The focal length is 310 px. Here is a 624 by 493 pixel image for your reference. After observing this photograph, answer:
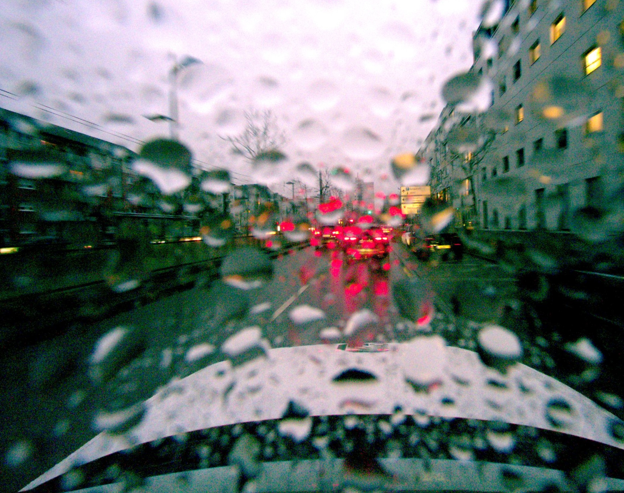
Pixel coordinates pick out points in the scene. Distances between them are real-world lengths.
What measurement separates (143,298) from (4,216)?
45.3 metres

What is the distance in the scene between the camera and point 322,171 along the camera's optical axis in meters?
41.7

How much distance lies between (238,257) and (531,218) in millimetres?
21220

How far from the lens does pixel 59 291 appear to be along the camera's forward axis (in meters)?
6.35

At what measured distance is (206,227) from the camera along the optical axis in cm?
8181

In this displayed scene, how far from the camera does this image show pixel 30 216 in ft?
140

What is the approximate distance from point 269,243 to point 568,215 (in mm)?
18353

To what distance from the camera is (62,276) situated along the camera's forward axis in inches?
247

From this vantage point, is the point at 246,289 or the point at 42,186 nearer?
the point at 246,289

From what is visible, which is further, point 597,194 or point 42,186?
point 42,186

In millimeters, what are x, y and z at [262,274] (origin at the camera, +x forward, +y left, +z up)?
(10434, 1513, -869)

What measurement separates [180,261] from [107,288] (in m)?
2.65

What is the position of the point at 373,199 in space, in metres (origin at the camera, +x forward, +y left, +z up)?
(27.93, -5.72, 4.31)

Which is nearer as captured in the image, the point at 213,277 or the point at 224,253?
the point at 213,277

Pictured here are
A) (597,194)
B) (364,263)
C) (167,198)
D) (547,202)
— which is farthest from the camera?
(167,198)

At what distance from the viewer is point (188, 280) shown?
29.8 ft

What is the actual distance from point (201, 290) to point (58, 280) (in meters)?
2.66

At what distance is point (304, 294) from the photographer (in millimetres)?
7361

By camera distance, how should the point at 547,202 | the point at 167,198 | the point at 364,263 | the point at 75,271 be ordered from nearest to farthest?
1. the point at 75,271
2. the point at 364,263
3. the point at 547,202
4. the point at 167,198

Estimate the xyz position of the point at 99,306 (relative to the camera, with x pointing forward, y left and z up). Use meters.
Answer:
(6.44, 3.80, -1.05)

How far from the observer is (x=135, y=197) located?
2325 inches

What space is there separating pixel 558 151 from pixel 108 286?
23.2 m

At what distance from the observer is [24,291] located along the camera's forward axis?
233 inches
